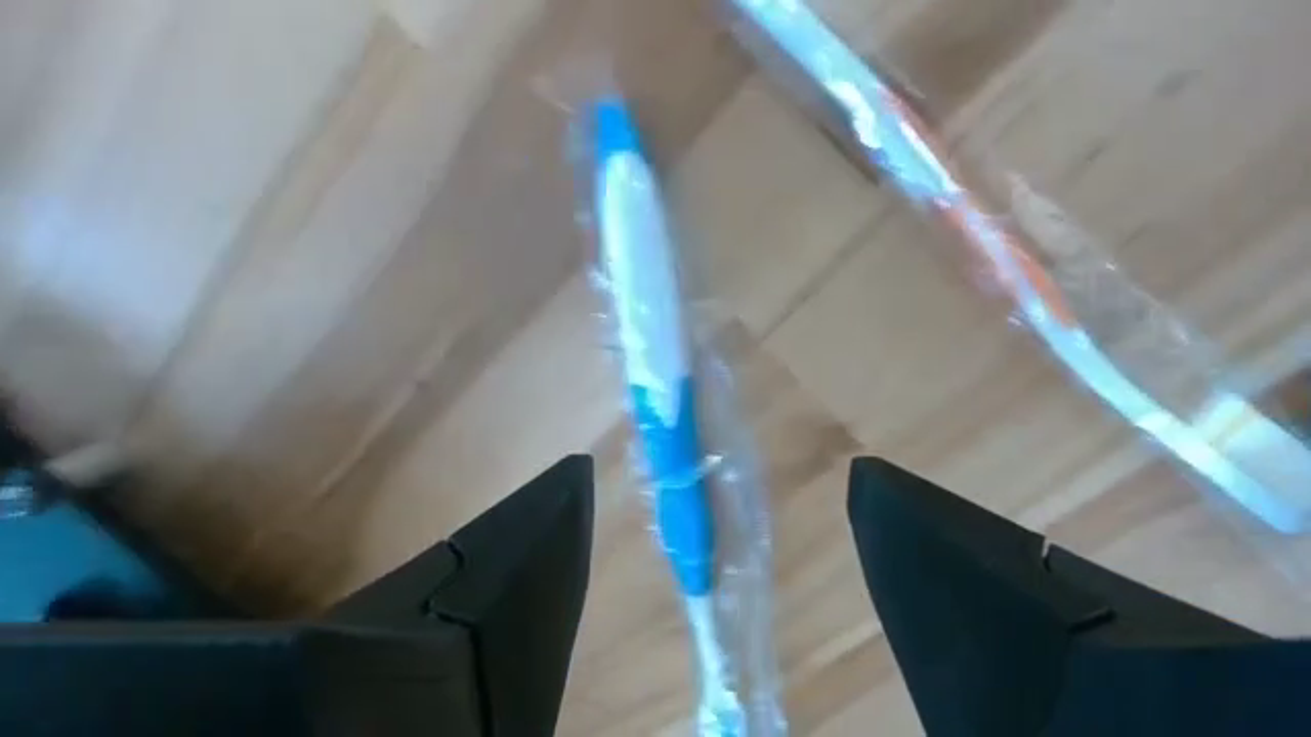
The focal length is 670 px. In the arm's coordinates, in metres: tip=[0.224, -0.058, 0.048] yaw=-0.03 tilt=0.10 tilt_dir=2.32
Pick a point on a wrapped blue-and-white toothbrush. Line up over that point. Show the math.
Wrapped blue-and-white toothbrush: at (656, 389)
Where the gripper would land: (719, 404)
Offset right in the picture ≈ -0.014 m
Offset up in the picture ≈ 0.004 m
Picture right, in the arm's axes = (cos(yaw), sin(yaw)) = (cos(-0.03), sin(-0.03)) = (1.000, -0.030)
Picture up, in the arm's axes = (-sin(yaw), cos(yaw)) = (0.030, 1.000)
Move = offset right × picture right + offset up × picture up = -0.014 × (1.000, -0.030) + 0.004 × (0.030, 1.000) = (-0.014, 0.004) m
Target = tip + move = (0.224, -0.058) + (-0.014, 0.004) = (0.210, -0.054) m
Length of the move = √((-0.014)² + 0.004²) = 0.015 m
Lined up before the move (within 0.02 m)? 0.015 < 0.02, so yes
